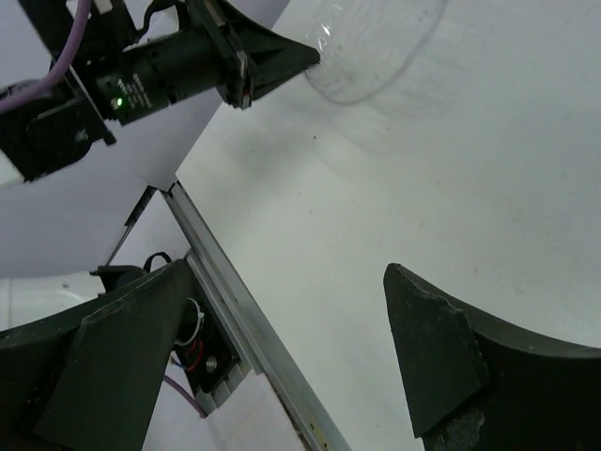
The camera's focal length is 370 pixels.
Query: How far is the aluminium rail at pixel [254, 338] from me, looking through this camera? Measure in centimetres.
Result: 45.6 centimetres
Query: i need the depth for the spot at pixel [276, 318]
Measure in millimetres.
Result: 439 millimetres
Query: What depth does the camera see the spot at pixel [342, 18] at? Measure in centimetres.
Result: 51.6 centimetres
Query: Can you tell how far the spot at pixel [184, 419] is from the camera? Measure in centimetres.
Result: 49.1 centimetres
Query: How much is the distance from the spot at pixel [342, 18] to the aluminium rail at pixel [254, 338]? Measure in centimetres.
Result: 45.3 centimetres
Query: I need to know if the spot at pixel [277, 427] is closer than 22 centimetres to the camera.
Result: No
